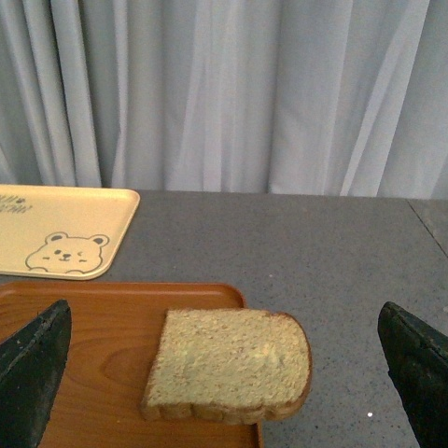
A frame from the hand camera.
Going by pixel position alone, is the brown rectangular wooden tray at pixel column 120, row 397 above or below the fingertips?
below
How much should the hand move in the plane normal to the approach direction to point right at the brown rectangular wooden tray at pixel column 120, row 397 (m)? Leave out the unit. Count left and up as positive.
0.076, -0.237
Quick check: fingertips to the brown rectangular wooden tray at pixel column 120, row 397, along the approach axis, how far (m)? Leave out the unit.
0.142
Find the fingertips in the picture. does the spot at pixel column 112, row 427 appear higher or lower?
lower
